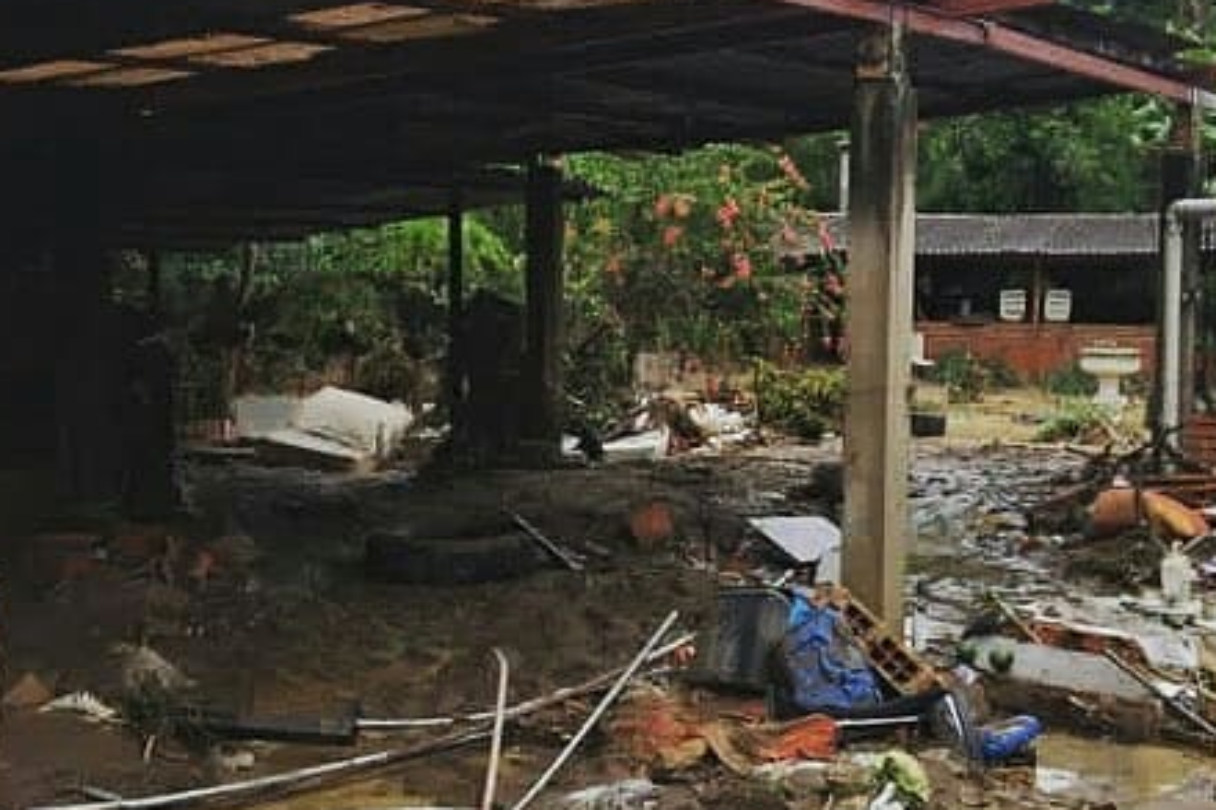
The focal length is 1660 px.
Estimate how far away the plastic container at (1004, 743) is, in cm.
791.2
